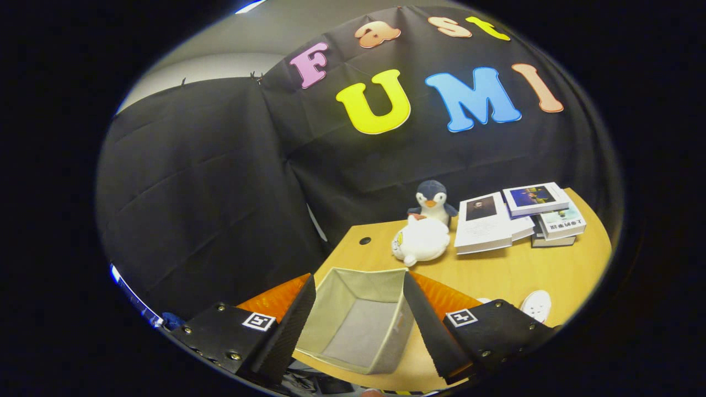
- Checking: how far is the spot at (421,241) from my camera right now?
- 49.2 cm
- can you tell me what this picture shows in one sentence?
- a fisheye view past two gripper fingers of a wooden table with a fabric box, plush toys and a pile of books, in front of a black curtain with colorful letters reading fast umi.
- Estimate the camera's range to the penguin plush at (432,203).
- 55.6 cm
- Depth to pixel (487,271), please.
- 36.7 cm
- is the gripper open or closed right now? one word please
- open
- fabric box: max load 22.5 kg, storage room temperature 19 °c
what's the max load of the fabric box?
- the fabric box's max load is 22.5 kg.
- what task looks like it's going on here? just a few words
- maybe putting toys in a box
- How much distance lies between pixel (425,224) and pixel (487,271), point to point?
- 25.3 cm
